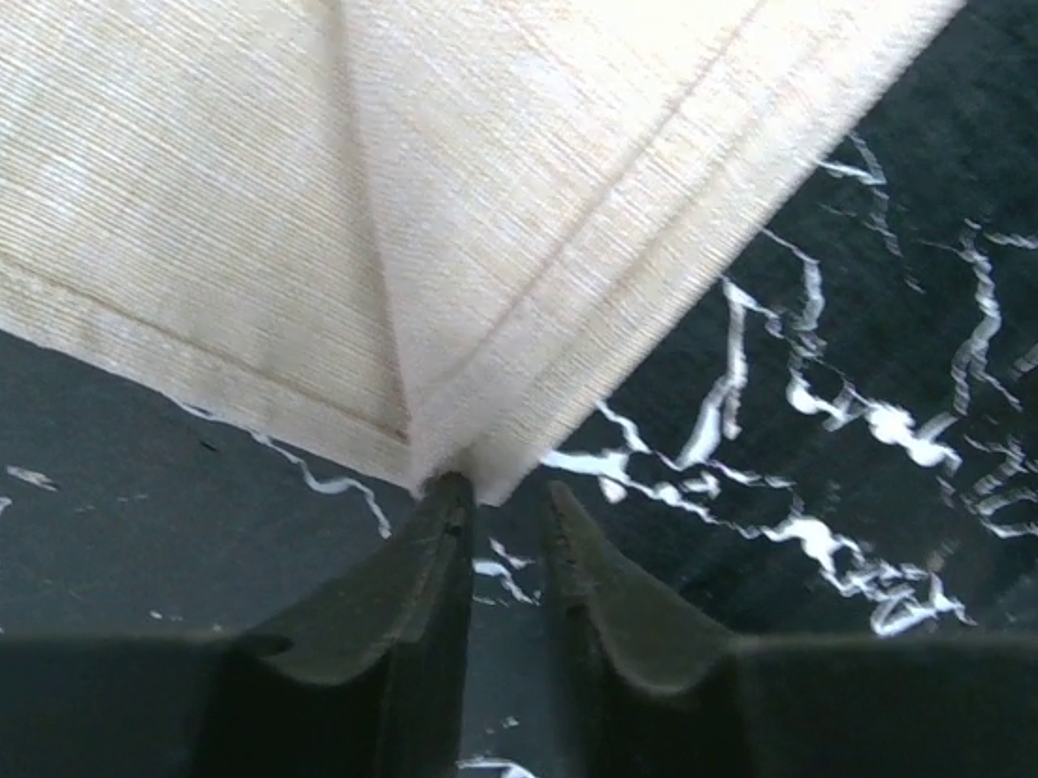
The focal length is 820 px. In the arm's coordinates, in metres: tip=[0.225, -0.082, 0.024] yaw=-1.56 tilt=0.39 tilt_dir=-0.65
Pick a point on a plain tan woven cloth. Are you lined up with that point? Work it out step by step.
Plain tan woven cloth: at (349, 176)
Where the gripper would land: (498, 479)
Error right in the picture: about -0.021 m
Error up in the picture: about 0.056 m
Picture right, in the arm's axes = (cos(yaw), sin(yaw)) = (cos(-1.56), sin(-1.56)) = (0.011, -1.000)
Picture up, in the arm's axes = (-sin(yaw), cos(yaw)) = (1.000, 0.011)
Move = error right * picture right + error up * picture up = -0.021 * (0.011, -1.000) + 0.056 * (1.000, 0.011) = (0.056, 0.022) m
New position = tip + move = (0.225, -0.082) + (0.056, 0.022) = (0.281, -0.060) m
Length of the move = sqrt(0.056^2 + 0.022^2) = 0.060 m
Lined up (within 0.02 m)? 0.060 >= 0.02, so no
